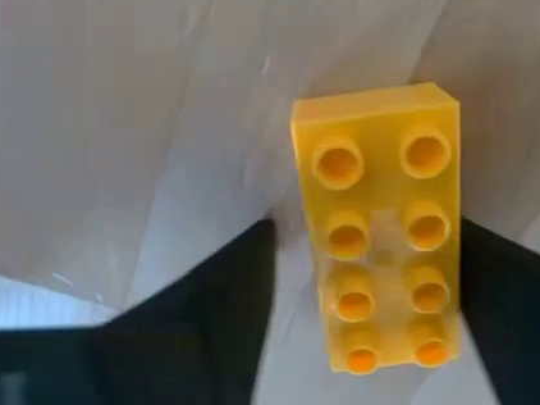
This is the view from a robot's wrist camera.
1. Could you tell me whether the yellow-orange studded plastic brick would fit into a gap 0.71 in wide?
No.
2. So how far away from us is the yellow-orange studded plastic brick in this picture, in inches? Leave out the unit.
3.3
3. The yellow-orange studded plastic brick — real length, in inches? Leave out the unit.
2.5
